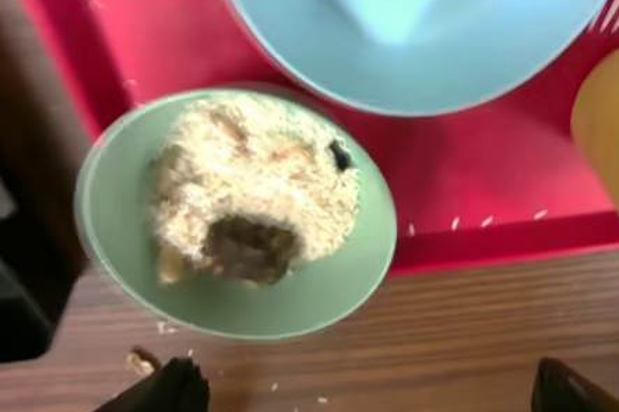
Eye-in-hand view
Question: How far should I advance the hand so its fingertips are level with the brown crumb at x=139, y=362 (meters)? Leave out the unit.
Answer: 0.144

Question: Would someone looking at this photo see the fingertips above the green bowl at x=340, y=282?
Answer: no

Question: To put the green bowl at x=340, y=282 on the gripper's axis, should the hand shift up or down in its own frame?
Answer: down

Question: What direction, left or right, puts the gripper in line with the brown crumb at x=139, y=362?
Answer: left

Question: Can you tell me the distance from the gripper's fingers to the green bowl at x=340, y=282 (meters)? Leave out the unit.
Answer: 0.111

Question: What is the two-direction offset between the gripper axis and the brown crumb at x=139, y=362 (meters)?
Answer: 0.145 left; 0.132 down

